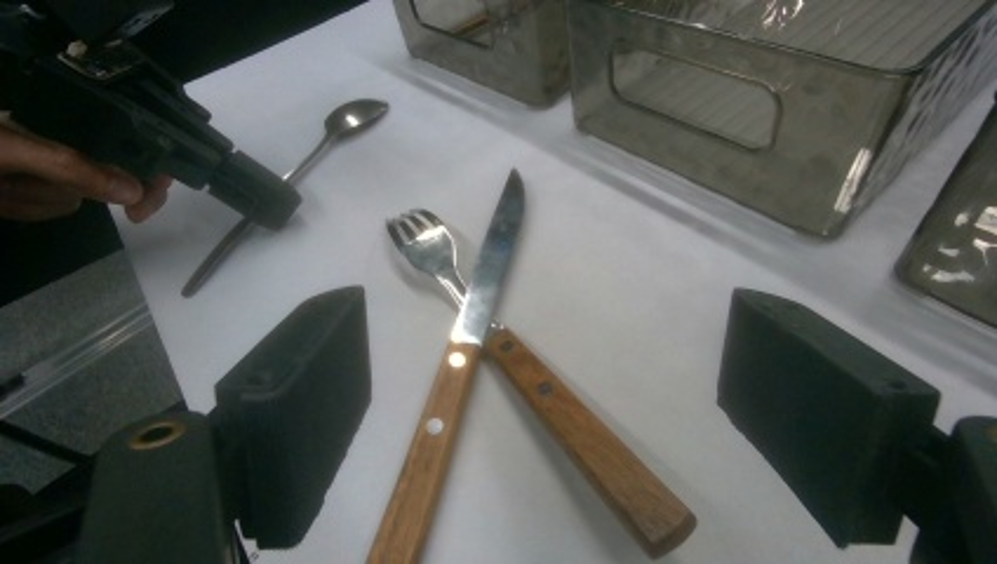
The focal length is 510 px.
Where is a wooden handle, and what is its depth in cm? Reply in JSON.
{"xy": [405, 522], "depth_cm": 15.9}
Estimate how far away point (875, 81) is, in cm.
16.1
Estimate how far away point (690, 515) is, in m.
0.132
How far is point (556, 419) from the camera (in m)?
0.165
